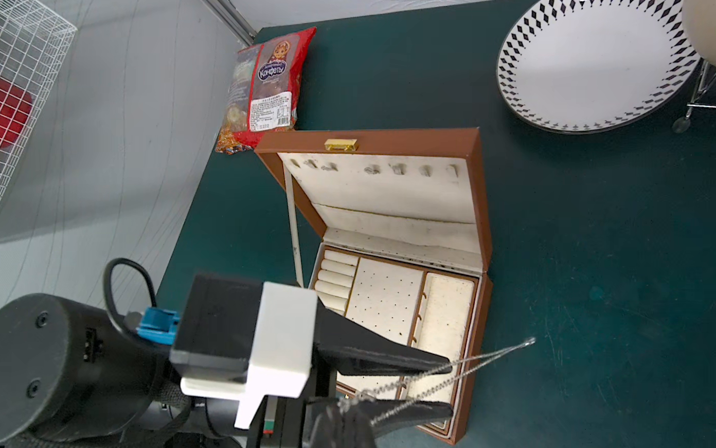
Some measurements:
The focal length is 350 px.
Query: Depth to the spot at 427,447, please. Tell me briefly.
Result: From where the picture was taken, the spot at 427,447 is about 41.3 cm away.
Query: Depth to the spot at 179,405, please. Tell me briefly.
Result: From where the picture was taken, the spot at 179,405 is about 18.8 cm away.
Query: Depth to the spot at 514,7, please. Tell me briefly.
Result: From where the picture was taken, the spot at 514,7 is about 56.4 cm away.
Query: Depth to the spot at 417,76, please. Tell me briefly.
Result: From where the picture was taken, the spot at 417,76 is about 60.1 cm away.
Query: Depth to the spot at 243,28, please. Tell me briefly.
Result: From where the picture was taken, the spot at 243,28 is about 83.6 cm away.
